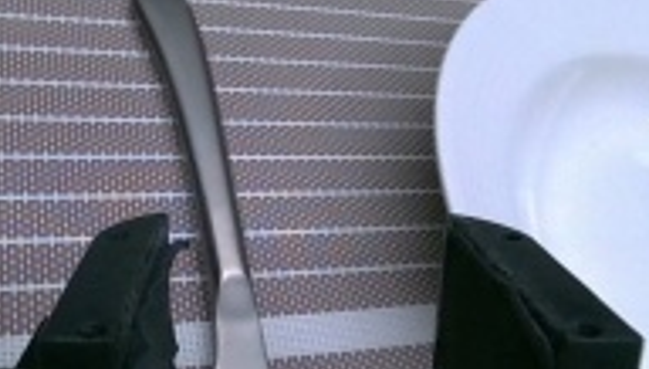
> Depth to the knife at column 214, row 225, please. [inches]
7.6 inches.
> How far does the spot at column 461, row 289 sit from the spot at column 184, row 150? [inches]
5.0 inches.
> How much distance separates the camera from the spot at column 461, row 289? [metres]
0.096 metres.
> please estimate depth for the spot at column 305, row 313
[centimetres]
19.1 centimetres.
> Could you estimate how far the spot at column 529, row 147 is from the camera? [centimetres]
23.2 centimetres.
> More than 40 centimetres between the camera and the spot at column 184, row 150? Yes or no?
No.
